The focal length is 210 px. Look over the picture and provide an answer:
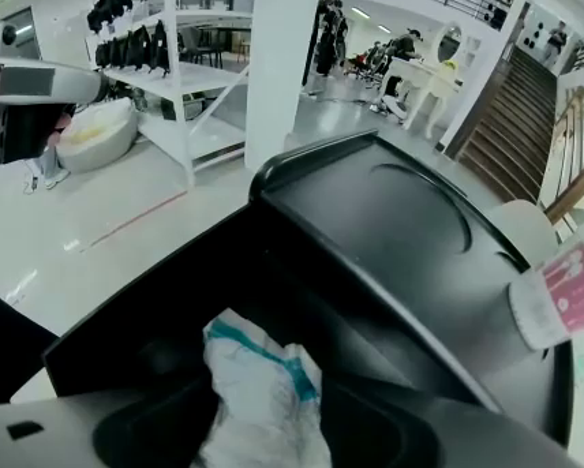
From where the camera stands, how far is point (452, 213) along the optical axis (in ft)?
0.452

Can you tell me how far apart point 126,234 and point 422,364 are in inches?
57.53

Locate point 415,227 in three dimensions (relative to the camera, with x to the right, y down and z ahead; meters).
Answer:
(0.073, -0.006, 0.116)

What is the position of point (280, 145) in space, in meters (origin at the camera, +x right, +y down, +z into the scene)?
(-0.076, -0.664, 1.518)

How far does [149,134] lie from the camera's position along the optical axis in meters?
1.574

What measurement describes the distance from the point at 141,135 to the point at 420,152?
2.860 meters

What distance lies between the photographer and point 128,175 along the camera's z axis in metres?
1.377

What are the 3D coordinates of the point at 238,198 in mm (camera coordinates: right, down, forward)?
(-366, -252, 1399)

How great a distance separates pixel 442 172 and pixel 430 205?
2215 mm

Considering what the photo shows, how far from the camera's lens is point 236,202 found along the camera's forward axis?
4.500ft

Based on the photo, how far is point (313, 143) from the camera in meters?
0.120

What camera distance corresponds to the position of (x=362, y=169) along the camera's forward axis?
0.464 ft

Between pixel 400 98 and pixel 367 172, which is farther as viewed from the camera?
pixel 400 98

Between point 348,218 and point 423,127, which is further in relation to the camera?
point 423,127

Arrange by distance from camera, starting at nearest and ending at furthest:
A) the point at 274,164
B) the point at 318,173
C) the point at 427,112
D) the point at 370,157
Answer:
the point at 274,164
the point at 318,173
the point at 370,157
the point at 427,112

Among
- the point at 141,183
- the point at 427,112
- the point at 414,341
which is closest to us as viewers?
the point at 414,341

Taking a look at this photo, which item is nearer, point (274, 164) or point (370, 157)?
point (274, 164)

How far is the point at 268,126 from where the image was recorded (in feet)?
4.464

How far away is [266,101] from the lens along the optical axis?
123.2 centimetres

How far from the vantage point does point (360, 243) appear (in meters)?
0.097

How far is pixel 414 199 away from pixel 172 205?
1.444 m

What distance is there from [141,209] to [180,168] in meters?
0.488
